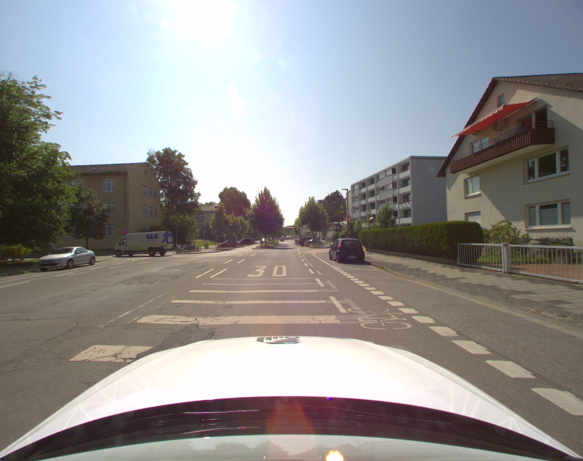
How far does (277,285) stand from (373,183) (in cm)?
5739

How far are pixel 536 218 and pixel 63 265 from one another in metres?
28.6

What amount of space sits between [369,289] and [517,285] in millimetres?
4037

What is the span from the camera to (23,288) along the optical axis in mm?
8715

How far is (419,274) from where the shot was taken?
35.6 feet

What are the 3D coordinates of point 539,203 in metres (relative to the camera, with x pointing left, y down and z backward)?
(-14.48, -1.55, -16.60)

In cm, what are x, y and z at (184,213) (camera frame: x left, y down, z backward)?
(2231, -332, -5352)

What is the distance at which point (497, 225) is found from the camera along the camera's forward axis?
1953 cm

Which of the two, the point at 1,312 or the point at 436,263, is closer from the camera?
the point at 1,312

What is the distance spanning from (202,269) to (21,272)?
10.7m

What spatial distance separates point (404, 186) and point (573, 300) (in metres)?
44.9

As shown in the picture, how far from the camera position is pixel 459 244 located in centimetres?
1233

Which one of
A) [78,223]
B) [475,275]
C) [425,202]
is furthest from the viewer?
[425,202]

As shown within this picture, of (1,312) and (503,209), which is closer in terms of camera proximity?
(1,312)

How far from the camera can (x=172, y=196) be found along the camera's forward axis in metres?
52.3

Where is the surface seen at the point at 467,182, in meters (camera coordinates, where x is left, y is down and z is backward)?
(-14.33, -3.84, -22.83)

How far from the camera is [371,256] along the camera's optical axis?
62.9ft

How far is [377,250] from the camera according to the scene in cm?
2273

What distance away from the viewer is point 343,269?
1271 centimetres

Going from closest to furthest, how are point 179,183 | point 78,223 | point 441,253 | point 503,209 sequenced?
1. point 441,253
2. point 503,209
3. point 78,223
4. point 179,183

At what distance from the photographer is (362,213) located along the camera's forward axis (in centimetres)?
6349

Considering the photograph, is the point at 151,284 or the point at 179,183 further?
the point at 179,183

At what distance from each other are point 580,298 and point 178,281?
10.7 m
